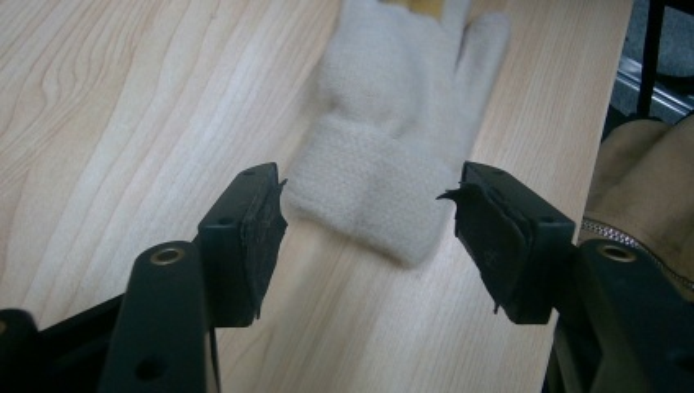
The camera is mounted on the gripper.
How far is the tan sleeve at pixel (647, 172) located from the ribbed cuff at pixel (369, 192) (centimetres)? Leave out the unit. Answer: 19.0
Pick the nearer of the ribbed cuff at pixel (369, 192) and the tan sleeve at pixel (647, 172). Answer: ribbed cuff
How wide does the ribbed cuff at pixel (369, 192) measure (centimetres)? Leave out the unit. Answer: 5.0
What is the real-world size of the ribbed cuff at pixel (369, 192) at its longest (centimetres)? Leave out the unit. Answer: 7.6
